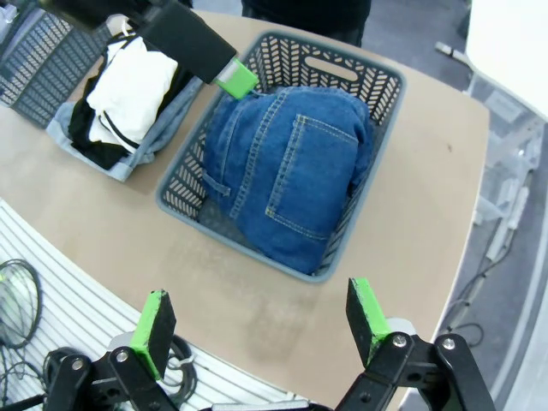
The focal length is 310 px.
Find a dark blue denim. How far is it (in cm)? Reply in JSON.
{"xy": [288, 153], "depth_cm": 34.9}
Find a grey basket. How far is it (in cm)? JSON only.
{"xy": [278, 59], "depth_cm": 45.4}
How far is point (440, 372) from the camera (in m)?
0.082
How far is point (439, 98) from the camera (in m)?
0.495
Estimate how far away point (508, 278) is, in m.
1.216
